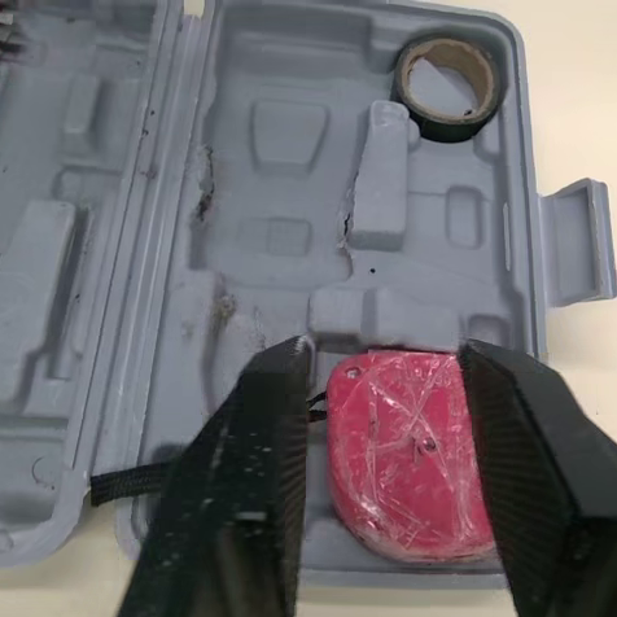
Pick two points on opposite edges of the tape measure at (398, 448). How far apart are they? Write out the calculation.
Physical size ≈ 5.8 cm
Opposite edges: (381, 351), (420, 562)
Apparent size = √((420 - 381)² + (562 - 351)²) = 215 px
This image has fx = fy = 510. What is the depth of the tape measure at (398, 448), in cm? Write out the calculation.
Depth = focal length · physical size / apparent size = 510 · 5.8 / 215 = 13.8 cm
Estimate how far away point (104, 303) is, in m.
0.141
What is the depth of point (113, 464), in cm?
12.9
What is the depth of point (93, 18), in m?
0.180
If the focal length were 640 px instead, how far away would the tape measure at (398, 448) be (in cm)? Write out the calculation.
Depth = focal length · physical size / apparent size = 640 · 5.8 / 215 = 17.3 cm
